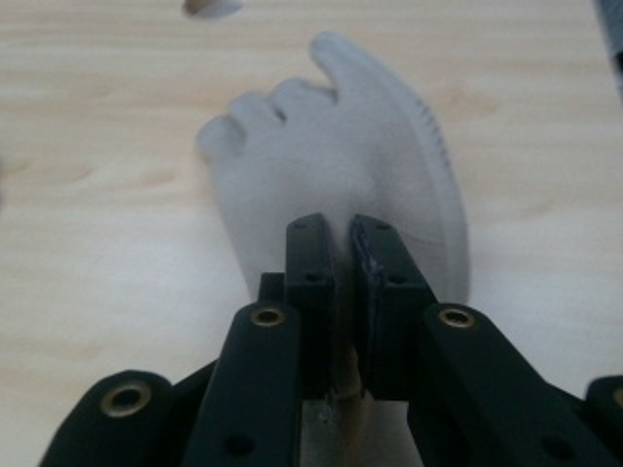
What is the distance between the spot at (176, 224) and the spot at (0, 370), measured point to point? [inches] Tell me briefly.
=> Estimated: 3.8 inches.
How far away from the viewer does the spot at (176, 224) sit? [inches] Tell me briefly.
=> I'd say 8.0 inches.
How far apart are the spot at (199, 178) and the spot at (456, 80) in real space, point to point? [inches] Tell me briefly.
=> I get 6.0 inches.
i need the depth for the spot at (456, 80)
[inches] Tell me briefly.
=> About 9.5 inches from the camera.
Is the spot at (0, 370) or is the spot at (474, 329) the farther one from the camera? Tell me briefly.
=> The spot at (0, 370) is further away.
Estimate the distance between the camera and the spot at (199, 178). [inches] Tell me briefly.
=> About 8.6 inches.
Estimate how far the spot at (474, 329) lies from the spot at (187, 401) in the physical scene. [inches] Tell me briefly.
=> About 1.9 inches apart.
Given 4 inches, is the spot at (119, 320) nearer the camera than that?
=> no
